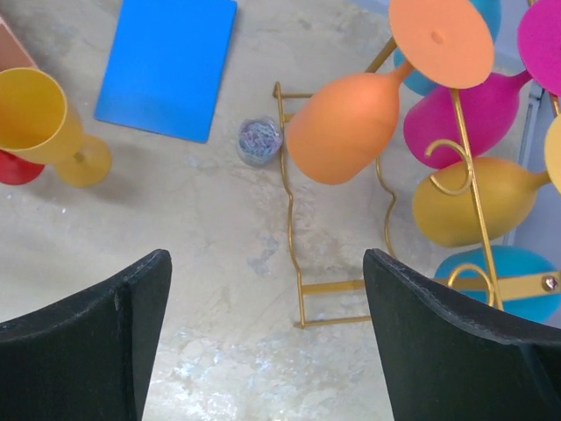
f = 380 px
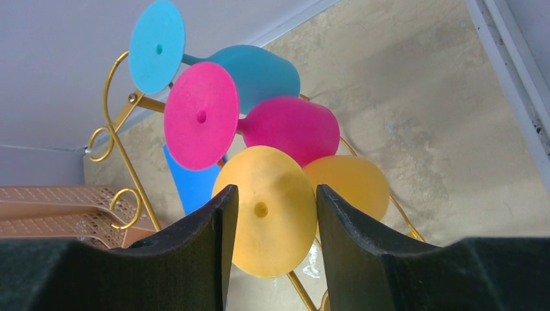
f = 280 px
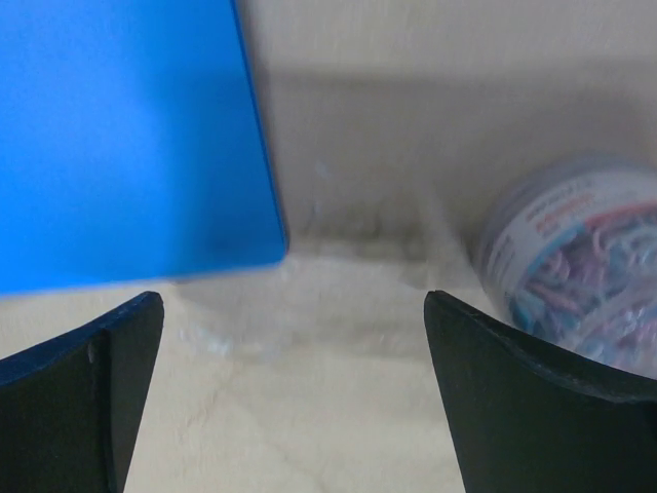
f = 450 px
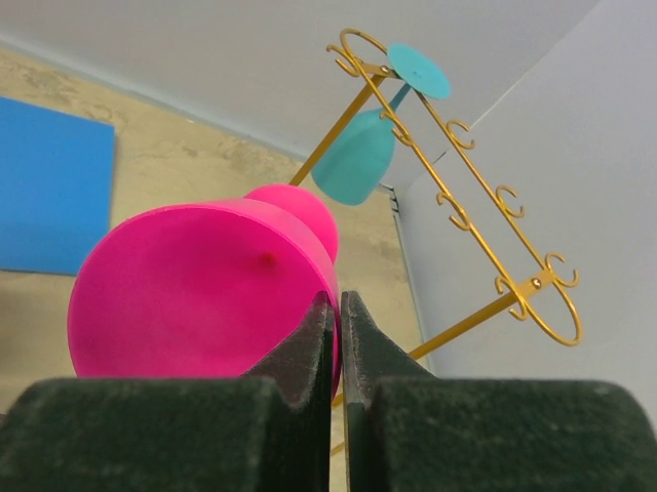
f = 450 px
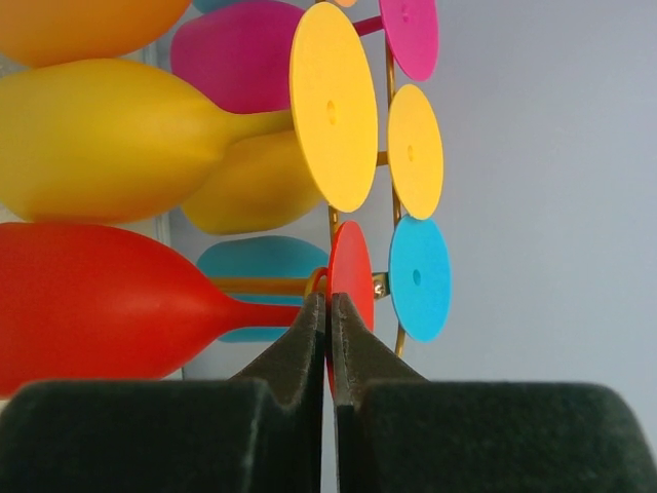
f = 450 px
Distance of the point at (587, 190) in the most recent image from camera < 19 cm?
nope
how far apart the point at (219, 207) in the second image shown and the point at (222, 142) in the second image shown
8.5 cm
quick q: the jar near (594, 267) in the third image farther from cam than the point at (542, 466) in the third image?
yep
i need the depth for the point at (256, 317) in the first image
51.6 cm
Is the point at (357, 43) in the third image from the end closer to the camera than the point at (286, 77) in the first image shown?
yep
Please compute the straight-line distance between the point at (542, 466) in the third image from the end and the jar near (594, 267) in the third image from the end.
5.1 cm
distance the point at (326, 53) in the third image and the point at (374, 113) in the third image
2.1 cm
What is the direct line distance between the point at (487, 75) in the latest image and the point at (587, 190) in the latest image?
11.8 cm
